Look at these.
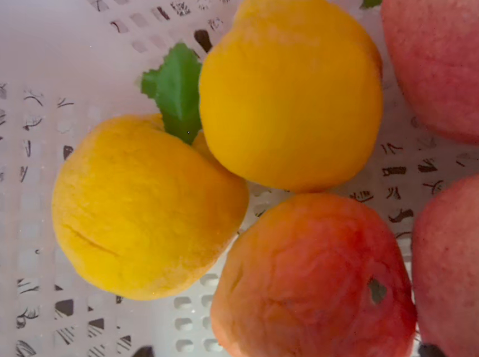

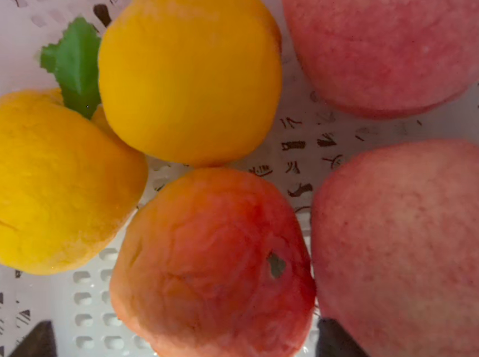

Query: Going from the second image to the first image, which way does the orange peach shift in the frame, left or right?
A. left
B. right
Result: B. right
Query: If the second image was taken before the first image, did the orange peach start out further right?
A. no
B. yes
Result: A. no
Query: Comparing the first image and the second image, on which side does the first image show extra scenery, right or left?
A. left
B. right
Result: A. left
